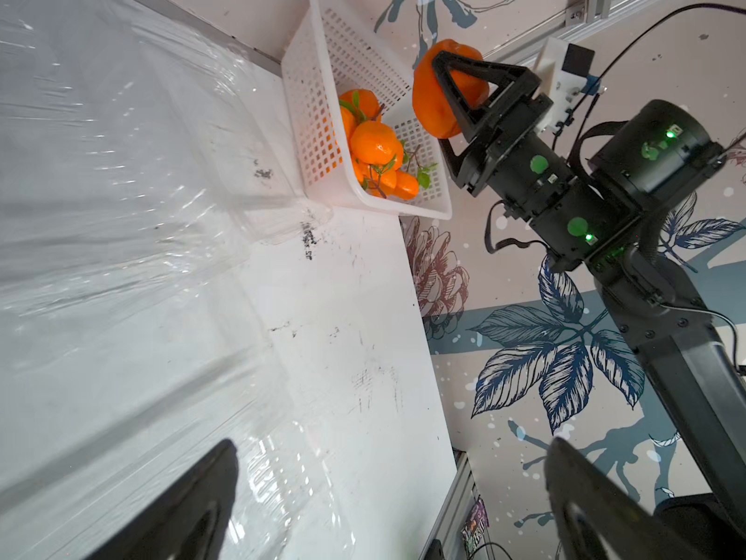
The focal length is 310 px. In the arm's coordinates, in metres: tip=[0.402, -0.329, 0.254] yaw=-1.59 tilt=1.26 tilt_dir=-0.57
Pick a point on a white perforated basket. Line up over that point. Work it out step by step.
White perforated basket: pixel (313, 122)
Where the gripper would land: (84, 450)
Offset right in the image ≈ 0.086 m
Offset up in the image ≈ 0.343 m
Image right, in the arm's axes = (cos(yaw), sin(yaw)) = (cos(-1.59), sin(-1.59)) = (-0.019, -1.000)
Image up, in the arm's axes = (-sin(yaw), cos(yaw)) = (1.000, -0.019)
Move = offset right × image right + offset up × image up = 0.086 × (-0.019, -1.000) + 0.343 × (1.000, -0.019) = (0.341, -0.093) m
Goal = tip + move = (0.402, -0.329) + (0.341, -0.093) = (0.743, -0.422) m
Distance to move = √(0.341² + (-0.093)²) = 0.353 m
Lined up before moving (within 0.02 m)? 0.353 ≥ 0.02, so no
